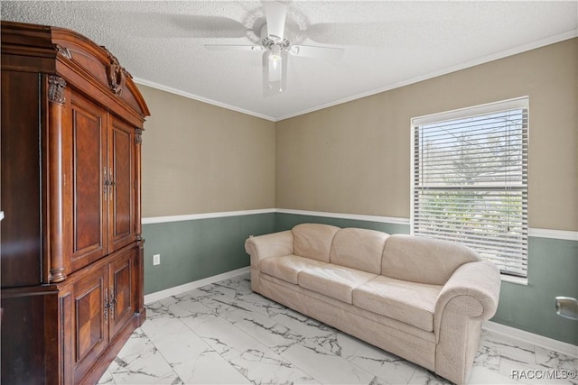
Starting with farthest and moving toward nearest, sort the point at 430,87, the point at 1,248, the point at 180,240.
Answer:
the point at 180,240
the point at 430,87
the point at 1,248

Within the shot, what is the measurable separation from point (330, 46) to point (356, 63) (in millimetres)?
400

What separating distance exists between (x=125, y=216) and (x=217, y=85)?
1757mm

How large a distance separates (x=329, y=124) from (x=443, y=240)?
205 cm

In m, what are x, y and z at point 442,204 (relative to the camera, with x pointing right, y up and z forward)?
(1.62, -0.12, 2.71)

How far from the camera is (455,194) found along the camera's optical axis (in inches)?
103

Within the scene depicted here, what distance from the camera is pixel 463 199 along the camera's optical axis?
8.40ft

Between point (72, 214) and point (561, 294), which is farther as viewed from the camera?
point (561, 294)

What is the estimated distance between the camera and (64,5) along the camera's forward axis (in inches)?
67.2

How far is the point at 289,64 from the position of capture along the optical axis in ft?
8.21

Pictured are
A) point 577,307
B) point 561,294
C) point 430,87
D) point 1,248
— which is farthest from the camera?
point 430,87

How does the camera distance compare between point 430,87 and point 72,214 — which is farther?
point 430,87

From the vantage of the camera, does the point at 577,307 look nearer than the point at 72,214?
Yes

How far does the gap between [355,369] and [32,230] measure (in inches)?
86.0

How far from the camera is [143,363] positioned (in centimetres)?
191

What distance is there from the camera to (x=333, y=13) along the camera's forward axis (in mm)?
1778

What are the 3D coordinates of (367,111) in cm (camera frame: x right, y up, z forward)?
(99, 103, 323)

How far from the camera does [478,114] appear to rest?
8.05ft

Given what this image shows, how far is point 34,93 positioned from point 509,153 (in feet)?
11.4

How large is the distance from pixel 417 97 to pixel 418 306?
2157mm

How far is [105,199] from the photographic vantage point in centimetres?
191

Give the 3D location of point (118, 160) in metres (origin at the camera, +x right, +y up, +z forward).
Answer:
(-1.42, 0.26, 2.13)

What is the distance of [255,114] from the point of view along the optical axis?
409 centimetres
